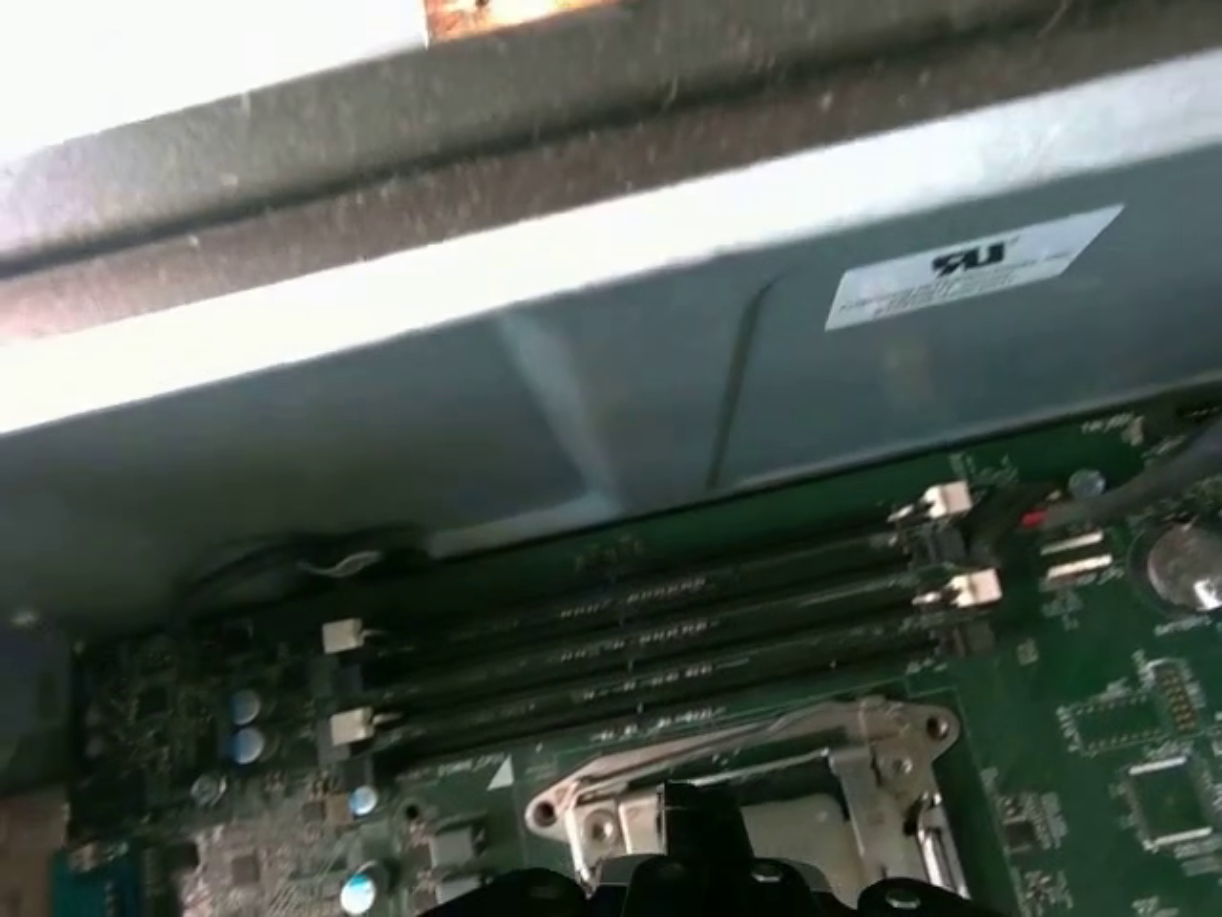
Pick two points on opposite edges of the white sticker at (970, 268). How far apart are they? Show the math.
True size ≈ 3.0 cm
Endpoints: (831, 302), (1092, 239)
Apparent size = √((1092 - 831)² + (302 - 239)²) = 268 px
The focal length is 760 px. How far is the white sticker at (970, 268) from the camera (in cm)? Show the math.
Depth = focal length · true size / apparent size = 760 · 3.0 / 268 = 8.5 cm
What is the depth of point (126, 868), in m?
0.181
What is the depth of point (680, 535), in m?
0.190
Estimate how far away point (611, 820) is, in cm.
16.9
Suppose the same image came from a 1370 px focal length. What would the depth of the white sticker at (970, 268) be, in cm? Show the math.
Depth = focal length · true size / apparent size = 1370 · 3.0 / 268 = 15.3 cm
